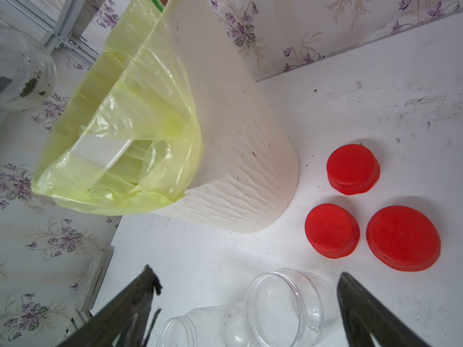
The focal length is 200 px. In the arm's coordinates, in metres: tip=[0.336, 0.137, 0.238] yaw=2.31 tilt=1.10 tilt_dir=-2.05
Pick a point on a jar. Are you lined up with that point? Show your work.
Jar: pixel (290, 304)
Where the gripper would land if lowered vertically: (343, 291)
Gap right in the picture ≈ -0.024 m
Gap up in the picture ≈ -0.011 m
Picture right, in the arm's axes = (cos(yaw), sin(yaw)) = (cos(2.31), sin(2.31)) = (-0.674, 0.739)
Picture up, in the arm's axes = (-sin(yaw), cos(yaw)) = (-0.739, -0.674)
Move = gap right × picture right + gap up × picture up = -0.024 × (-0.674, 0.739) + (-0.011) × (-0.739, -0.674) = (0.024, -0.010) m
Goal = tip + move = (0.336, 0.137) + (0.024, -0.010) = (0.360, 0.127) m
Length of the move = √(0.024² + (-0.010)²) = 0.026 m
Lined up (within 0.02 m)? 0.026 ≥ 0.02, so no
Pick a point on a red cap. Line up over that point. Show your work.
Red cap: pixel (402, 235)
Where the gripper would land if lowered vertically: (343, 291)
Gap right in the picture ≈ 0.081 m
Gap up in the picture ≈ 0.052 m
Picture right, in the arm's axes = (cos(yaw), sin(yaw)) = (cos(2.31), sin(2.31)) = (-0.674, 0.739)
Picture up, in the arm's axes = (-sin(yaw), cos(yaw)) = (-0.739, -0.674)
Move = gap right × picture right + gap up × picture up = 0.081 × (-0.674, 0.739) + 0.052 × (-0.739, -0.674) = (-0.093, 0.025) m
Goal = tip + move = (0.336, 0.137) + (-0.093, 0.025) = (0.243, 0.162) m
Length of the move = √((-0.093)² + 0.025²) = 0.096 m
Lined up already (within 0.02 m)? 0.096 ≥ 0.02, so no
